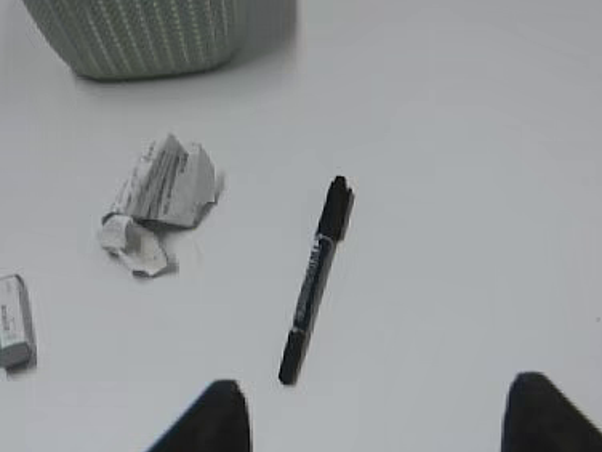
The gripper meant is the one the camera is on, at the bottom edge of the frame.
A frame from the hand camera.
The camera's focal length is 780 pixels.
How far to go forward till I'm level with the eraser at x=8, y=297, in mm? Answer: 273 millimetres
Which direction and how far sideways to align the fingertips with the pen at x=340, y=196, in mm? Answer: Left 17 millimetres
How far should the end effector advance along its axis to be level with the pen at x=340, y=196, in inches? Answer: 12.9 inches
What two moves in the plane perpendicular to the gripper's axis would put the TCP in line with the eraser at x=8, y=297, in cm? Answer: Left 18.7 centimetres / down 10.7 centimetres
